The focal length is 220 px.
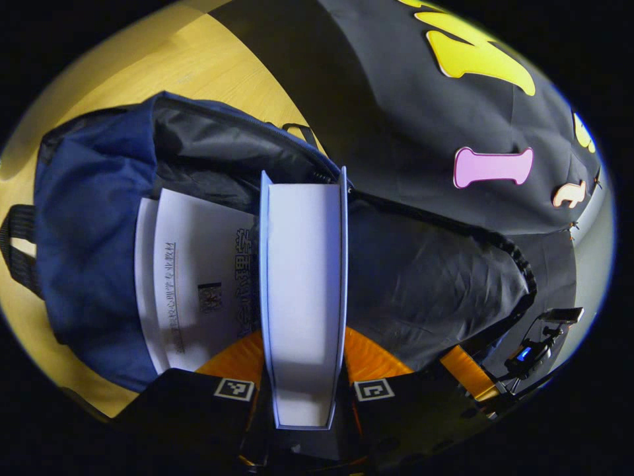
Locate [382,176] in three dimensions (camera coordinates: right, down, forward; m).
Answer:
(0.186, -0.196, 0.551)

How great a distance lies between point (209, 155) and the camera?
0.132m

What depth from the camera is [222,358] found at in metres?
0.086

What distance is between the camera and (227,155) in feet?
0.451

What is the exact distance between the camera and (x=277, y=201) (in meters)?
0.102

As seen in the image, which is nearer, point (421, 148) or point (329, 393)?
point (329, 393)

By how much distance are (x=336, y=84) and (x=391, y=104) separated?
4.57 inches

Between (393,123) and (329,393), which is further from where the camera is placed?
(393,123)

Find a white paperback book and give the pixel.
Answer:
(193, 277)

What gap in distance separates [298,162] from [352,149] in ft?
1.243

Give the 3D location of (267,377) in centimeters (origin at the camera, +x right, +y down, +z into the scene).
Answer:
(-2.4, 7.9, 8.1)

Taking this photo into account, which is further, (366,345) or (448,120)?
(448,120)

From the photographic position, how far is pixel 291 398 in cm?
9.3

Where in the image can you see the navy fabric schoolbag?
(88,238)

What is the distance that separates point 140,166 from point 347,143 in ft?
1.523

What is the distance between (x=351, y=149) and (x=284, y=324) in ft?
1.644

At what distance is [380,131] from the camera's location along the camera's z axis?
39.9 cm

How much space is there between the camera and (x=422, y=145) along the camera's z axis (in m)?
0.398

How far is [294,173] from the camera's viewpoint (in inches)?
6.98
